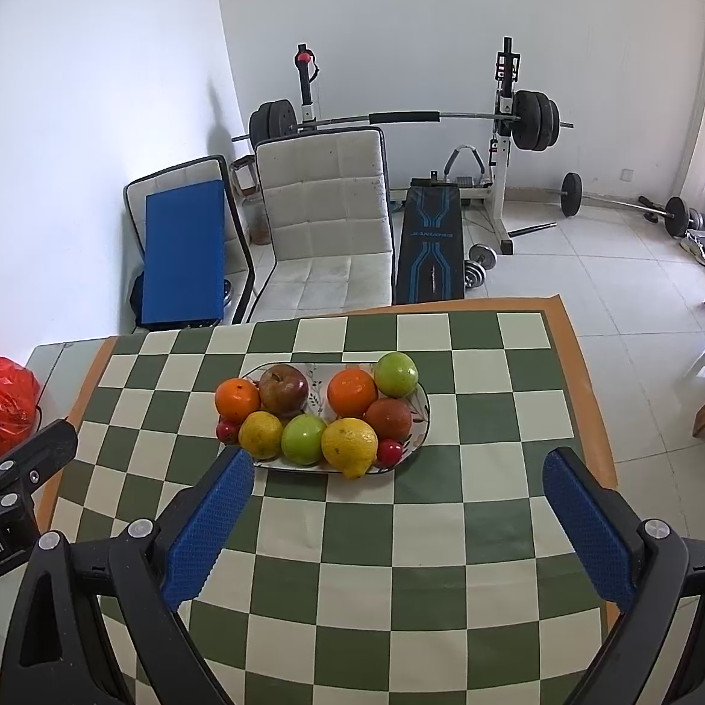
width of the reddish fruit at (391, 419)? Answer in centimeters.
The physical width of the reddish fruit at (391, 419) comes out to 5.4 centimeters.
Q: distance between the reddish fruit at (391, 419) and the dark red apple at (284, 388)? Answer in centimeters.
The actual distance between the reddish fruit at (391, 419) and the dark red apple at (284, 388) is close to 13.6 centimeters.
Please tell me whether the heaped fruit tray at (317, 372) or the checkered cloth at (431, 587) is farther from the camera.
In terms of distance to the camera, between the heaped fruit tray at (317, 372) and the checkered cloth at (431, 587) the larger belongs to the heaped fruit tray.
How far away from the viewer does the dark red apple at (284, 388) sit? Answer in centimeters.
From the look of it, the dark red apple at (284, 388) is 43.3 centimeters from the camera.
